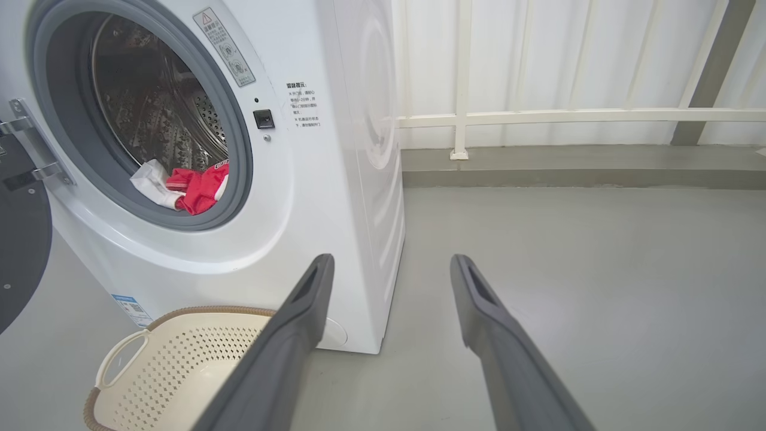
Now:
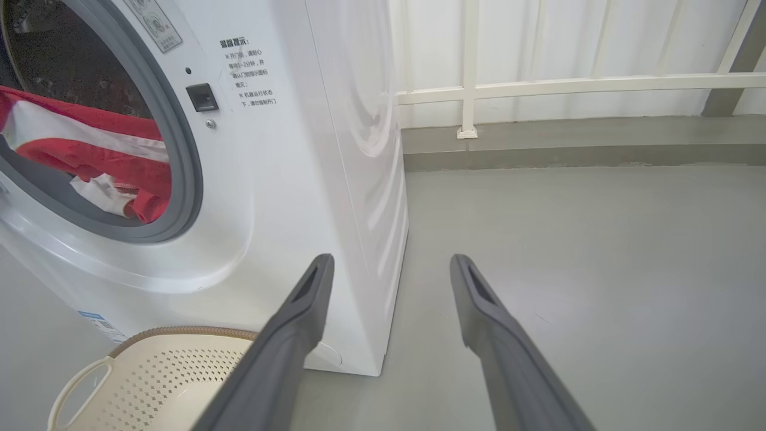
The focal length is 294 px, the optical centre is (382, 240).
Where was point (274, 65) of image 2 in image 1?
[322, 100]
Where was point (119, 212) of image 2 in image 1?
[171, 205]
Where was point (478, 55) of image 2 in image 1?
[470, 87]
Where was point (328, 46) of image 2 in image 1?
[353, 87]
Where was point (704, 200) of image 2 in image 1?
[666, 217]
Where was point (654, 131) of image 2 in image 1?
[624, 157]
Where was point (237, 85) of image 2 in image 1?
[294, 112]
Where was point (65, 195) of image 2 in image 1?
[125, 189]
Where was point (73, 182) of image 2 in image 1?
[132, 179]
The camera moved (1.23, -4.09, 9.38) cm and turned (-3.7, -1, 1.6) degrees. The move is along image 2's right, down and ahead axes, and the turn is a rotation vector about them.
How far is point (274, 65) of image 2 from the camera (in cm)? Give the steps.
Same point in image 1: (322, 100)
Lens distortion: small
Corrected for the turn = (322, 100) rotated by (3.7, 1, -1.6) degrees = (321, 78)
Shift in x = 321 − 274 = 47 px
Pixels from centre = 321 − 382 = -61 px
Depth = (focal length × move right − pixels from centre × move ahead) / shift = (294 × 1.23 − (-61) × 9.38) / 47 = (361.62 − (-572.18)) / 47 = 933.8 / 47 = 19.9 cm
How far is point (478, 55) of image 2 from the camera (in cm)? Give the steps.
Same point in image 1: (470, 87)
Lens distortion: small
Corrected for the turn = (470, 87) rotated by (3.7, 1, -1.6) degrees = (474, 58)
Shift in x = 474 − 478 = -4 px, too small to triangulate
Depth ≈ 98.5 cm
